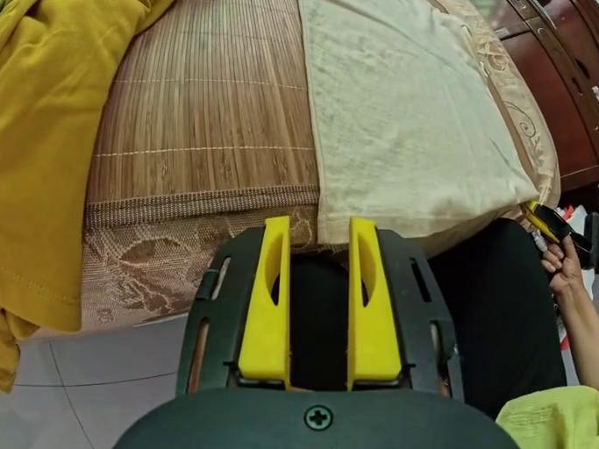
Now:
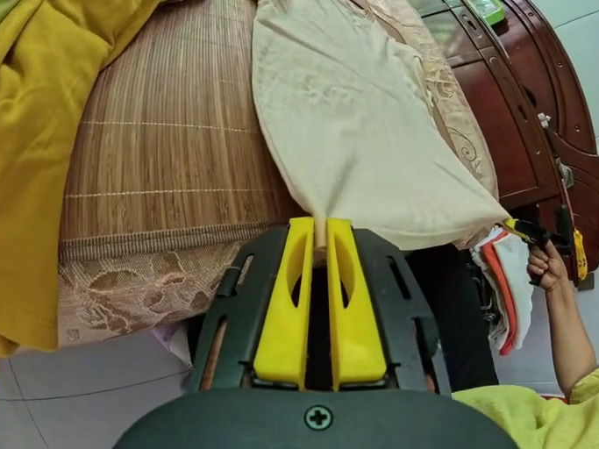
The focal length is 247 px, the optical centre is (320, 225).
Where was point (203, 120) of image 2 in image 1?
[254, 76]
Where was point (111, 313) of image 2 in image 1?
[148, 290]
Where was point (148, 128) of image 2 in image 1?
[193, 84]
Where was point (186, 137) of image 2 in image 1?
[236, 92]
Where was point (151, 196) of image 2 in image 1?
[197, 154]
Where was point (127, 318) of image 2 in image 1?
[167, 296]
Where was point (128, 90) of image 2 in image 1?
[169, 50]
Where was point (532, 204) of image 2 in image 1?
[594, 184]
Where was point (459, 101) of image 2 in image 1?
[512, 73]
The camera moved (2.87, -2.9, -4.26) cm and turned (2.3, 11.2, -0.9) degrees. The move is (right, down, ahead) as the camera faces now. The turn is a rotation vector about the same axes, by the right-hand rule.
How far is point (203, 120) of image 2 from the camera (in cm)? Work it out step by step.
Same point in image 1: (254, 76)
Lens distortion: too large to triangulate
Depth by eye: about 28.4 cm
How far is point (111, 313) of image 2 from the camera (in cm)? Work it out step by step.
Same point in image 1: (148, 290)
Lens distortion: too large to triangulate
Depth by eye: about 20.0 cm
